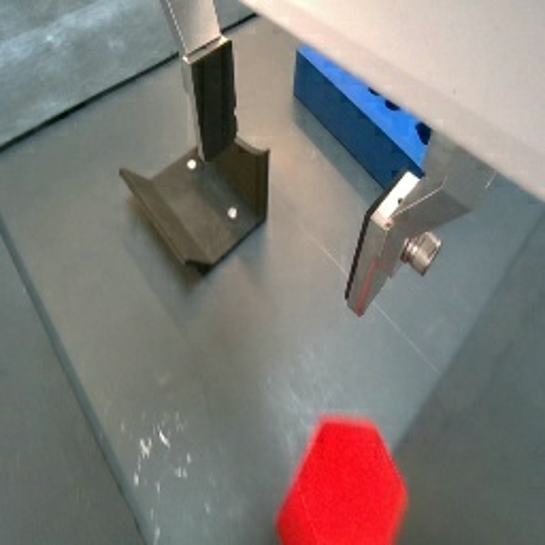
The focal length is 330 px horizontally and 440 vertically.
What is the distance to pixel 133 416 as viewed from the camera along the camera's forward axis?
27.9cm

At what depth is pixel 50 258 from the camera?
1.128 feet

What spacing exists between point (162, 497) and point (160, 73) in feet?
1.40

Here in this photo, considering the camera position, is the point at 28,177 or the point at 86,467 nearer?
the point at 86,467

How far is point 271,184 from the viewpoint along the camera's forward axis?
397 mm

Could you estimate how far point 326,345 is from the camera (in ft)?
1.02

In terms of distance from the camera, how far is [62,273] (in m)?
0.34

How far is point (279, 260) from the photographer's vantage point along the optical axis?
0.35 metres

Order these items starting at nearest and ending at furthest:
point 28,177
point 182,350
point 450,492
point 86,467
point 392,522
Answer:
point 392,522 → point 450,492 → point 86,467 → point 182,350 → point 28,177

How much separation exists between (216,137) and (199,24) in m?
0.04

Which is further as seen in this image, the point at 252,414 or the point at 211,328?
the point at 211,328

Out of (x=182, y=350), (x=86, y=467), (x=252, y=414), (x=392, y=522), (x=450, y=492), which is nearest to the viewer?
(x=392, y=522)

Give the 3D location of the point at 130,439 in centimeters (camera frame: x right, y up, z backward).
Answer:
(-11.1, -10.3, -27.1)

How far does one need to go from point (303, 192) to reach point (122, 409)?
0.26 m

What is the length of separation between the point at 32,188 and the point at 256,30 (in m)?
0.38

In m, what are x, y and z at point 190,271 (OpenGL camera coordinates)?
(-0.078, 0.001, -0.341)

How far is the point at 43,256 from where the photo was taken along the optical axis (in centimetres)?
34.4

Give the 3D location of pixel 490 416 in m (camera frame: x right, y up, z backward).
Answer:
(0.164, -0.079, -0.240)

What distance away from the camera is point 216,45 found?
0.14 m

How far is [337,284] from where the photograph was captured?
1.114 ft

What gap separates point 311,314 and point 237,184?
0.14m

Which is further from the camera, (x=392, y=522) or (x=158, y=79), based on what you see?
(x=158, y=79)

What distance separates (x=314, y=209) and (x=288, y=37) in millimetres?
282
